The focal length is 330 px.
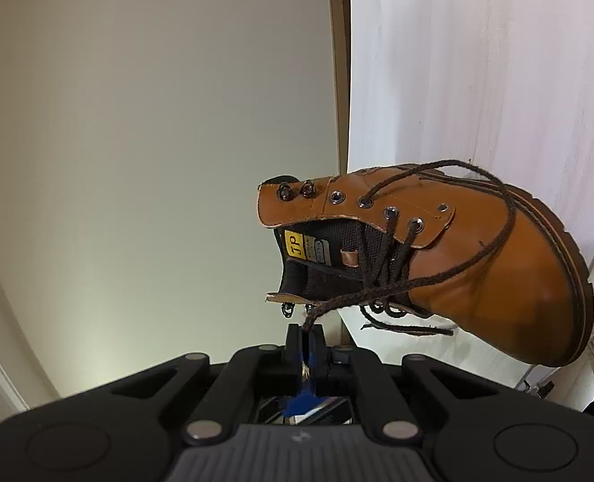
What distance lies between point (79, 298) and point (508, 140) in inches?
88.30

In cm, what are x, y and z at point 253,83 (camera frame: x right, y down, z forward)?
(-22.7, -82.2, 158.0)

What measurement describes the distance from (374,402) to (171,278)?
6.587 feet

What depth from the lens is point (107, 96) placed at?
1.382m

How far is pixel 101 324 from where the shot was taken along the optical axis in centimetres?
188.9

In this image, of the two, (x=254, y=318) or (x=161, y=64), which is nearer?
(x=161, y=64)

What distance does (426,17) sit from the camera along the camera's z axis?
25.4cm

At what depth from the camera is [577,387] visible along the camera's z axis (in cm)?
15.9

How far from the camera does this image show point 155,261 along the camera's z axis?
1.826 m

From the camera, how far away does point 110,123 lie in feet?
4.732

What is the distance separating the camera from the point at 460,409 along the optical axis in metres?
0.056

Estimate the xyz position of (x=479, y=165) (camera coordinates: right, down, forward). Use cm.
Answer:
(15.3, -6.5, 24.4)

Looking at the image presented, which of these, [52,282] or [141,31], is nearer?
[141,31]

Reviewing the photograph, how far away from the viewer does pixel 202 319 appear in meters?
2.098

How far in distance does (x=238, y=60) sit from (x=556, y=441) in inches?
70.54

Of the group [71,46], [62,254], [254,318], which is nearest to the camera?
[71,46]

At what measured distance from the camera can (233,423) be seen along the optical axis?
0.188ft

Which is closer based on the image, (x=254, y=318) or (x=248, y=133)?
(x=248, y=133)

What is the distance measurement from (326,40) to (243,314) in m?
1.777

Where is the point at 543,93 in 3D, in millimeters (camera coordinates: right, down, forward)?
(166, -104, 163)

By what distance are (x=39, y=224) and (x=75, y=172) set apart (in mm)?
408

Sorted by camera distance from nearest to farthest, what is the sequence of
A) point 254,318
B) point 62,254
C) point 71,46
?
point 71,46, point 62,254, point 254,318

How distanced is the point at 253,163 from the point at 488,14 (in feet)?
5.383
